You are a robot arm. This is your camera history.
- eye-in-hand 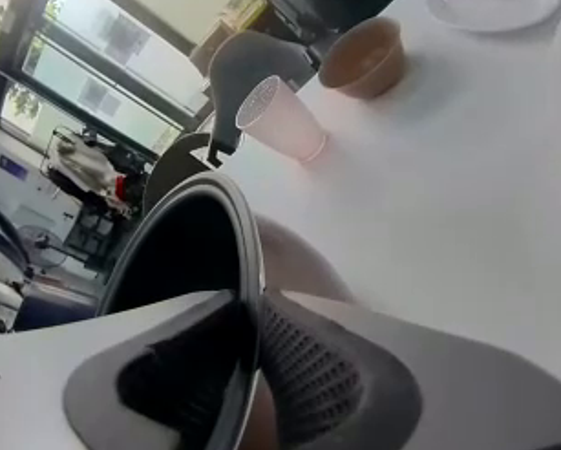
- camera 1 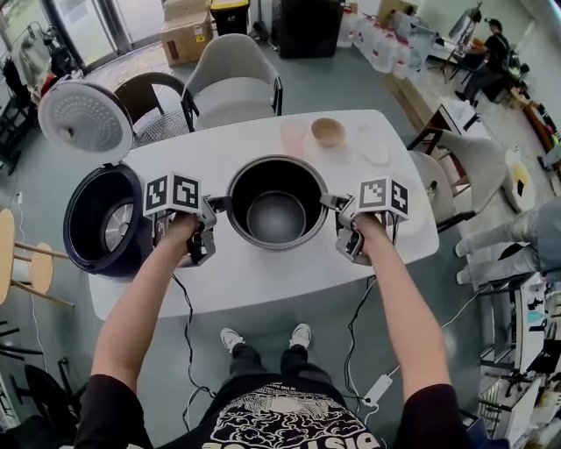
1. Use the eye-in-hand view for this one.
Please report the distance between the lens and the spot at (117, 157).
Estimated at 3.26 metres.
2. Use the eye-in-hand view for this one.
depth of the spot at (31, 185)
The camera is 3.68 metres from the spot at (31, 185).
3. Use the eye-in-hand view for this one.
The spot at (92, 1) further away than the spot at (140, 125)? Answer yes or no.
No
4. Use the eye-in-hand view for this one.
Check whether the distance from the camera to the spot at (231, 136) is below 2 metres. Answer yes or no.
Yes
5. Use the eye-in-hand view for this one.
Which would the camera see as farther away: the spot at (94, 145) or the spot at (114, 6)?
The spot at (94, 145) is farther.
